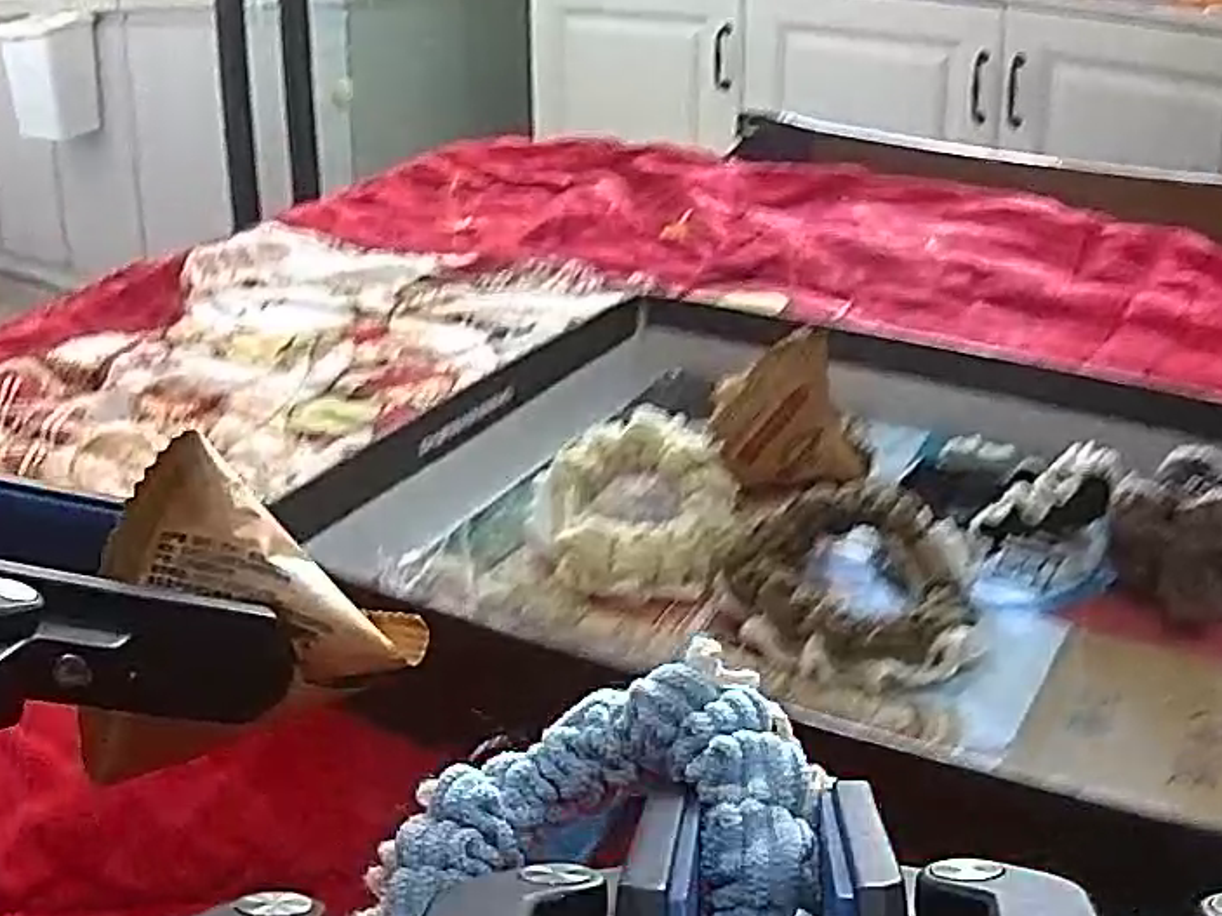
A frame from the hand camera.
- If you pan a magnifier upward starting at the photo's bottom edge, which of the cream scrunchie @ (611, 555) or the packet @ (774, 414) does it pass over first?
= the cream scrunchie
- Which direction, left or right, should a viewer glance to move from the packet @ (774, 414) over to the brown scrunchie @ (1200, 539) in this picture?
= right
- A curtain drawn sideways across the camera's view hides the cream scrunchie @ (611, 555) sooner than the brown scrunchie @ (1200, 539). Was it drawn from the right or left?
= left
